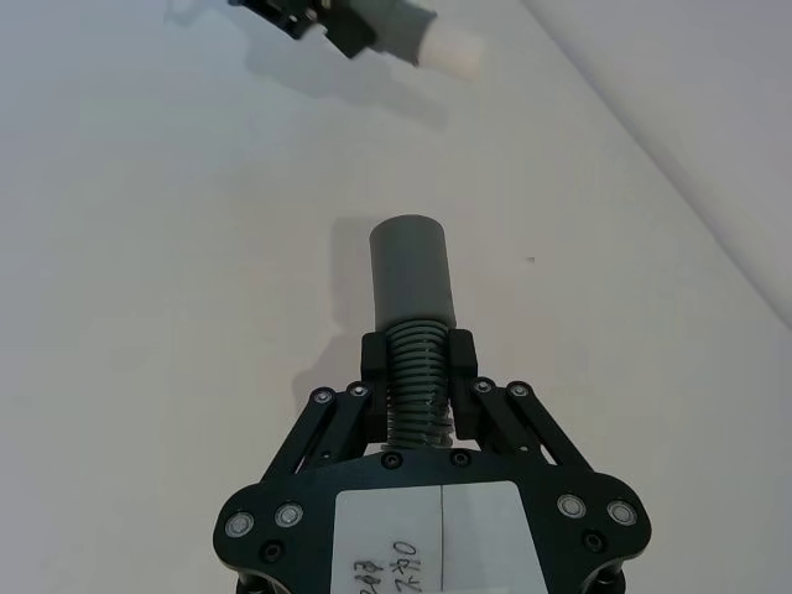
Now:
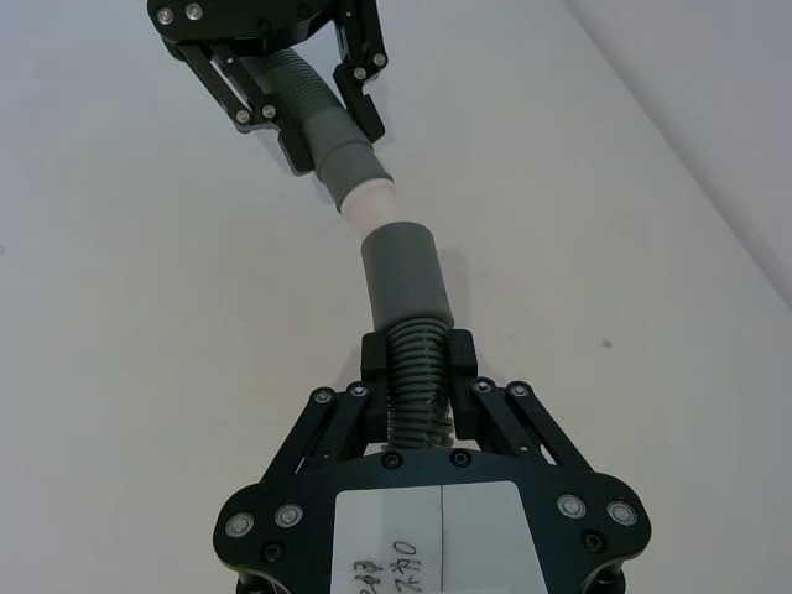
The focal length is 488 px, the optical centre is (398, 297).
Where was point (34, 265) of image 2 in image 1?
out of view
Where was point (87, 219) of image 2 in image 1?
out of view
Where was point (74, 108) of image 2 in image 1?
out of view
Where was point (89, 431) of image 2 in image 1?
out of view
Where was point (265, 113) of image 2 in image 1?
moved
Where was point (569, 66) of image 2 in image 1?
out of view
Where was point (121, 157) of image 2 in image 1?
out of view
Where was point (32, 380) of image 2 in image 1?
out of view
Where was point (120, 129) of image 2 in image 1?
out of view
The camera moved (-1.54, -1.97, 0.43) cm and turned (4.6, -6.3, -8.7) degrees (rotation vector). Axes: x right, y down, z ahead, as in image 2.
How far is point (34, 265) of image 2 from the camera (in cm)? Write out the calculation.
In image 1: out of view, so can't triangulate
Estimated depth ≈ 23.6 cm
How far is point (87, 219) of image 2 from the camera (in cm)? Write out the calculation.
In image 1: out of view, so can't triangulate
Estimated depth ≈ 25.0 cm
